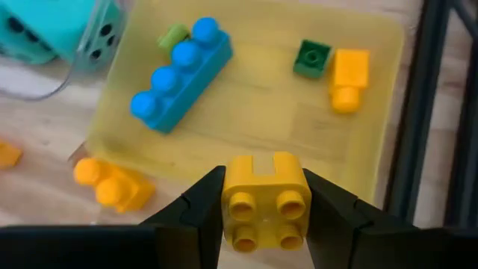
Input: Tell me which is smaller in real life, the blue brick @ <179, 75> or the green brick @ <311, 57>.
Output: green brick
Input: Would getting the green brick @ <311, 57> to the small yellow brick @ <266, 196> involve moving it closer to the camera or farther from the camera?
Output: closer
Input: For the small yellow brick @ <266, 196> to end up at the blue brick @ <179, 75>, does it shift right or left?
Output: left
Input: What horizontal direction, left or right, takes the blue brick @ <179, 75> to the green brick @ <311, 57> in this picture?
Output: right
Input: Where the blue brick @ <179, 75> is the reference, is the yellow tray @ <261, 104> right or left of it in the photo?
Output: right
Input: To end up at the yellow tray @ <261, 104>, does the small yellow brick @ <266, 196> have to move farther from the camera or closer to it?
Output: farther
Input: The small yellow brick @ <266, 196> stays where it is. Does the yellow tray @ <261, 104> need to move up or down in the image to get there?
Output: down
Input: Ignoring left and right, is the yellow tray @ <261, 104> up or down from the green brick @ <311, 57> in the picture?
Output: down
